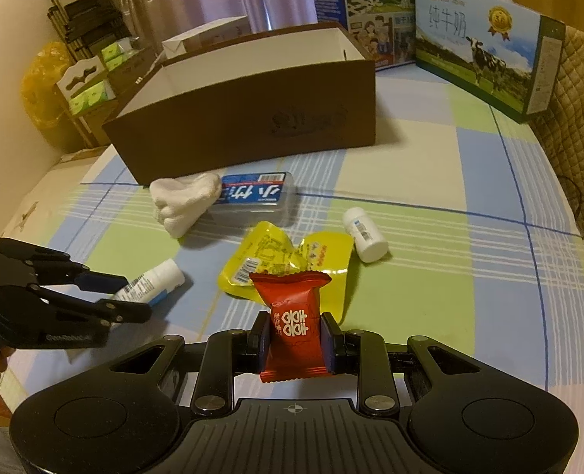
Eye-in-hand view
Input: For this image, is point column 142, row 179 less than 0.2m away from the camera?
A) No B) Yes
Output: A)
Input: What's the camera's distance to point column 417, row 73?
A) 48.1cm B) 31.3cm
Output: A)
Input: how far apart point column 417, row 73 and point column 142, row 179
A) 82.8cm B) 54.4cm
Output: B)
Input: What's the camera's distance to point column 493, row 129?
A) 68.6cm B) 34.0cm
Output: B)
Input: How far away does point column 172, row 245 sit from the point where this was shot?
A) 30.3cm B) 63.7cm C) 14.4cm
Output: A)
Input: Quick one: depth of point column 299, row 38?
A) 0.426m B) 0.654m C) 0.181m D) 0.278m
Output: A)
